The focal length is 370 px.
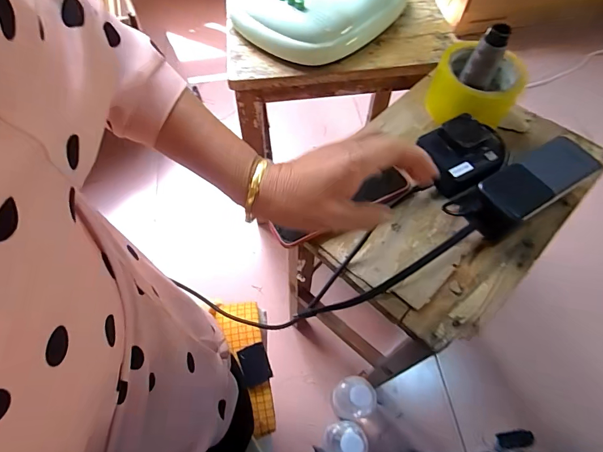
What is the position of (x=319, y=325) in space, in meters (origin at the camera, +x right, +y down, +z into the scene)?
(0.037, 0.214, 0.802)

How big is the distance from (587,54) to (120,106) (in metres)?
1.464

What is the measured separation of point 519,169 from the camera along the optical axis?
1.281 feet

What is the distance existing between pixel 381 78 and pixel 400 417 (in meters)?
0.608

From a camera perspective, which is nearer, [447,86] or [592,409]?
[447,86]

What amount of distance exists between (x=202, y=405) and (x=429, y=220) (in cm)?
30.1

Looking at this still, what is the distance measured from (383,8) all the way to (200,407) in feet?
1.930

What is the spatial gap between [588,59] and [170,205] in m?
1.360

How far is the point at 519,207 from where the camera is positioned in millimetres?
373

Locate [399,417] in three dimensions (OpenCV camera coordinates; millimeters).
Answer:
(183, 363, 718)

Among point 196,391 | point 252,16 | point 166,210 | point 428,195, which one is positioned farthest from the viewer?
point 166,210

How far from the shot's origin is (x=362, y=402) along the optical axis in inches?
21.98

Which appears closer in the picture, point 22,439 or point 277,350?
point 22,439

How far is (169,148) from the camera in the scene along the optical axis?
28.9 centimetres

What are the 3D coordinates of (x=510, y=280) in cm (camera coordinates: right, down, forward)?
(20.7, 5.4, 38.7)

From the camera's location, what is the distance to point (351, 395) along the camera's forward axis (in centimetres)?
57.0

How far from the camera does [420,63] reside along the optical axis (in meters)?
0.566

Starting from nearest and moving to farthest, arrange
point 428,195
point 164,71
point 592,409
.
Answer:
point 164,71 < point 428,195 < point 592,409

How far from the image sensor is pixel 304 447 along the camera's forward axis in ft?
2.262

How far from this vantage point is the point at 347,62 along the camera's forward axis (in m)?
0.566

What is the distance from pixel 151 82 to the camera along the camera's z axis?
0.862 ft

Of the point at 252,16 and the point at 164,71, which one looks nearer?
the point at 164,71

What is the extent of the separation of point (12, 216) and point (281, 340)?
706 mm
